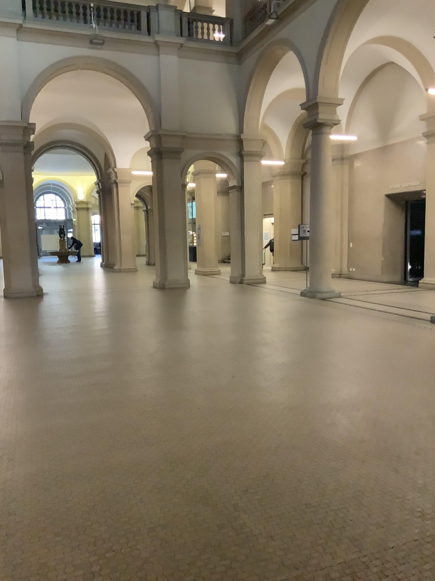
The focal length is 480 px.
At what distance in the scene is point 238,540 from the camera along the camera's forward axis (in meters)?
2.47

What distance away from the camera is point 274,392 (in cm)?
471

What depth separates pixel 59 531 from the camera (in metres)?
2.58

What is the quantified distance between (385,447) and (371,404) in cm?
87

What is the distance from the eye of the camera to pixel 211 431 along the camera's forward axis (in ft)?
12.6

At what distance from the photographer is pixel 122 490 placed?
2.97m

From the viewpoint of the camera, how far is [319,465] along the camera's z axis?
3.24 metres

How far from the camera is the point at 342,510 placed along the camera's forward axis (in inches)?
106

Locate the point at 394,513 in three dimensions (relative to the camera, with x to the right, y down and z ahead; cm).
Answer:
(99, 127, 268)

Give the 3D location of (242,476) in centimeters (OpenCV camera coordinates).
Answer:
(17, 124, 311)

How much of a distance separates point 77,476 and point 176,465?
0.66m

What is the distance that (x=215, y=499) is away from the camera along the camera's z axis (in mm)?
2852

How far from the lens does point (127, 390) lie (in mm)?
4809

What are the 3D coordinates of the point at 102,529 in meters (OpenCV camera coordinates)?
(-0.62, 1.32, 2.59)
